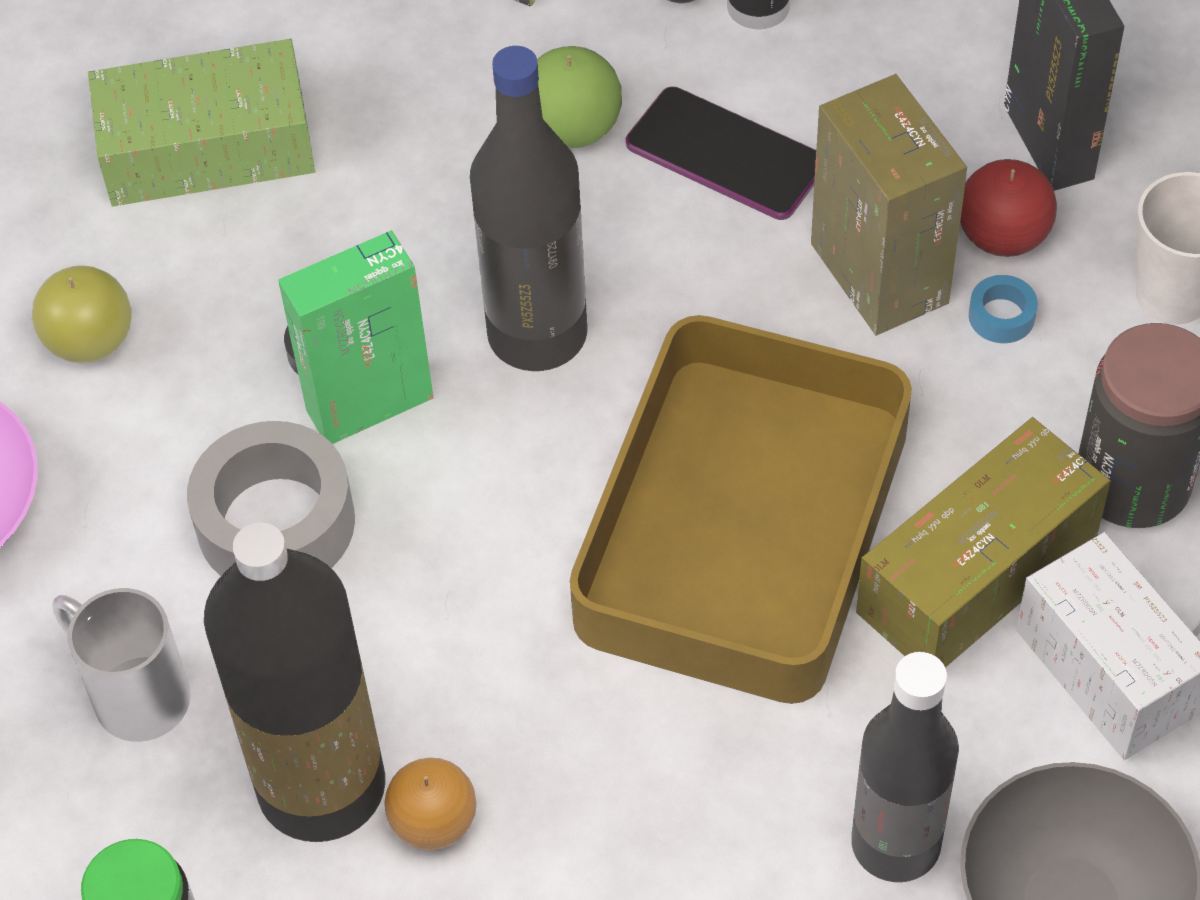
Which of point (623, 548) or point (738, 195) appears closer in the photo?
point (623, 548)

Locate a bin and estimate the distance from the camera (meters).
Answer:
(741,508), 1.919 meters

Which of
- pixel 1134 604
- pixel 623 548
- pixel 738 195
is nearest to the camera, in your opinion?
pixel 1134 604

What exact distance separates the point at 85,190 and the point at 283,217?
0.529 feet

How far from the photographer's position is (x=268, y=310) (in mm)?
2033

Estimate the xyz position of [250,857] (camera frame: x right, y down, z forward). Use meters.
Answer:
(-0.233, 0.272, 1.784)

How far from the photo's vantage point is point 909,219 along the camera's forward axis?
1.898 m

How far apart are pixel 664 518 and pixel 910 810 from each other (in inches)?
13.29

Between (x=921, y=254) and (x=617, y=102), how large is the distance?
0.287 meters

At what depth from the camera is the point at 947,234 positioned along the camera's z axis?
1.938m

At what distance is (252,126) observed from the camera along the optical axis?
205.2cm

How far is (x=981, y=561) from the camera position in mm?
1804

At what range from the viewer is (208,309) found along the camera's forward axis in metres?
2.035

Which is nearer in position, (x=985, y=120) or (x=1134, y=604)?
(x=1134, y=604)

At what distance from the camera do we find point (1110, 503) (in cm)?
188.2

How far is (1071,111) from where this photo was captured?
1.995 m

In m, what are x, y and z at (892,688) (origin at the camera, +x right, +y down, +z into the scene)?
(0.201, 0.164, 1.839)

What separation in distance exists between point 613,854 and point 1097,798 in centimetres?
32.1
